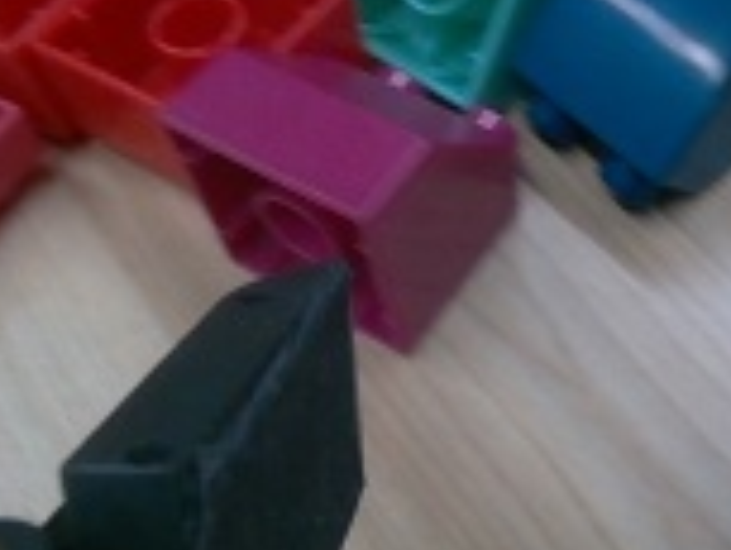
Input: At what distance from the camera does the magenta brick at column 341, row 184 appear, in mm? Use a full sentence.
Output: The magenta brick at column 341, row 184 is at a depth of 123 mm.
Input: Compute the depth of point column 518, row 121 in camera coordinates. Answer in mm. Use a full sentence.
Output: The distance between the lens and point column 518, row 121 is 161 mm.
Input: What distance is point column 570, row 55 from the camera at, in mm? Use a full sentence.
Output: The range from the camera to point column 570, row 55 is 144 mm.
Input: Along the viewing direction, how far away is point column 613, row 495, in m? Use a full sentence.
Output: The distance between the lens and point column 613, row 495 is 0.13 m.
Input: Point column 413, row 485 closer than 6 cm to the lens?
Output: No.
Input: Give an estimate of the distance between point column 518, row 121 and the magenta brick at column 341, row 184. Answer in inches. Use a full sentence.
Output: The segment joining point column 518, row 121 and the magenta brick at column 341, row 184 has a length of 2 in.
